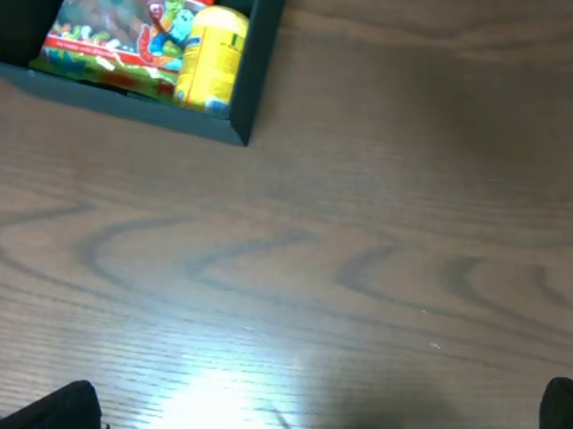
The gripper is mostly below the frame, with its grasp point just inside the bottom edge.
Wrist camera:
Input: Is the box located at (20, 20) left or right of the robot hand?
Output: left
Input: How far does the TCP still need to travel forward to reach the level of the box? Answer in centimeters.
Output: 34.8
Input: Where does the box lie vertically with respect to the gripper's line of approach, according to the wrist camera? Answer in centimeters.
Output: up: 9.0
